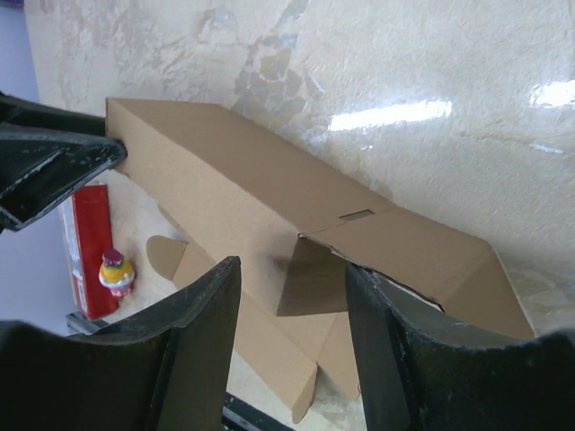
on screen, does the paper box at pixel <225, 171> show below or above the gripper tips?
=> above
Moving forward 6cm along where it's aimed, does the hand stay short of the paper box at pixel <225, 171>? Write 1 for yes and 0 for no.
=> 0
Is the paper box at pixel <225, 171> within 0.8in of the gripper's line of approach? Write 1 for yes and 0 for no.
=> 0
